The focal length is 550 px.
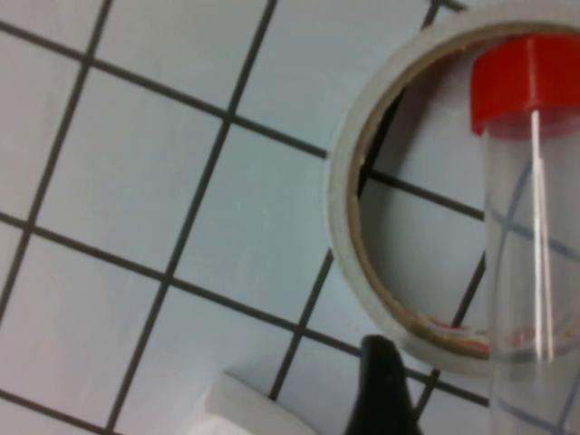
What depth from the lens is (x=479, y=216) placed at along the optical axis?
222 mm

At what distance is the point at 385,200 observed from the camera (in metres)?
0.222

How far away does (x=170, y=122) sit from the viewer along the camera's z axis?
8.53 inches

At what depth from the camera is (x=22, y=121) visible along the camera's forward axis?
21.6 centimetres

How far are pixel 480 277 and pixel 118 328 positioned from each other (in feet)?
0.492

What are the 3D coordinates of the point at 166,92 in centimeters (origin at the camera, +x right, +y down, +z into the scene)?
(-4.6, -5.1, 21.5)

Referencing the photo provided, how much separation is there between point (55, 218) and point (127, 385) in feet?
0.245

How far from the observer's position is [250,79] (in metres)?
0.215

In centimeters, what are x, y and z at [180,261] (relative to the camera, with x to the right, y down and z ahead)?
(-4.2, 1.5, 22.3)

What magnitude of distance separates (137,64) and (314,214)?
9.1cm

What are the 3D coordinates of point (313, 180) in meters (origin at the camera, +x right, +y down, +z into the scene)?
(0.012, -0.017, 0.220)

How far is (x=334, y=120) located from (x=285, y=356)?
99mm

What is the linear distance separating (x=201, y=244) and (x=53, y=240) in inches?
2.32

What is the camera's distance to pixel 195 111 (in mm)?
216

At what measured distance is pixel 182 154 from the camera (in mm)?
218

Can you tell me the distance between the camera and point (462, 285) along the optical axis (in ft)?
0.740

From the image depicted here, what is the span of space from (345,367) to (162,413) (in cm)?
7.9

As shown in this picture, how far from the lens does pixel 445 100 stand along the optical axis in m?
0.217
